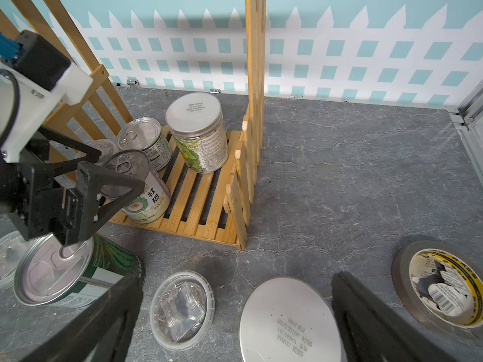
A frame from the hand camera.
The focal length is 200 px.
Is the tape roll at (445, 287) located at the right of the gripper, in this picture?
yes
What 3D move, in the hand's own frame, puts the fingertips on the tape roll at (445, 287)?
right 10.0 inches; down 5.4 inches; forward 4.1 inches
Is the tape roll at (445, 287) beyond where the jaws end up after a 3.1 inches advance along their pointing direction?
yes
